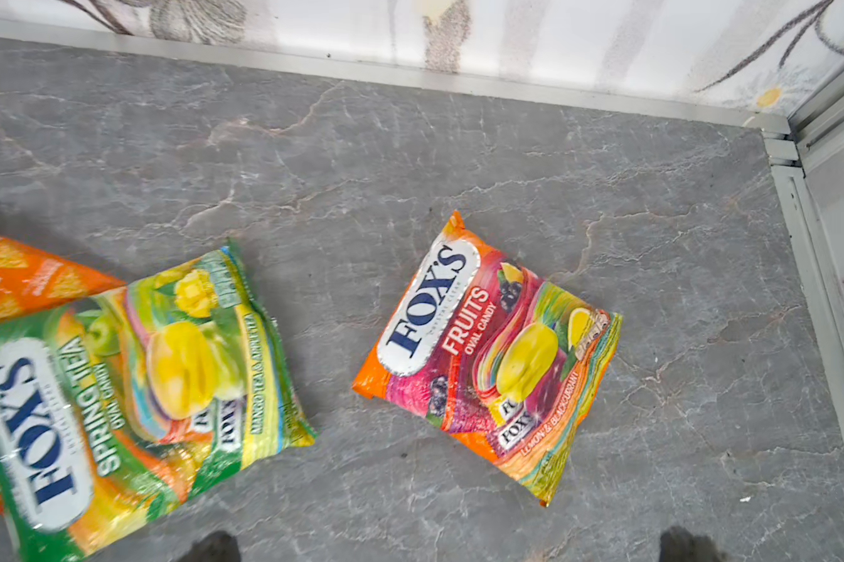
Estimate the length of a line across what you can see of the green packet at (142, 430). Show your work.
Actual span ≈ 12.4 cm
Edges: (93, 296), (172, 510)
Apparent span = √((172 - 93)² + (510 - 296)²) = 228 px
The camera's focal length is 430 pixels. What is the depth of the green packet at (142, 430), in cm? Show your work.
Distance = focal length × actual span / apparent span = 430 × 12.4 / 228 = 23.4 cm
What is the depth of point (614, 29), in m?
0.367
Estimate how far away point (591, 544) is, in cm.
27.4
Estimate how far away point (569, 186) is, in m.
0.356
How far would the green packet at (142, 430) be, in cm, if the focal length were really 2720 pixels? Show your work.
Distance = focal length × actual span / apparent span = 2720 × 12.4 / 228 = 147.9 cm
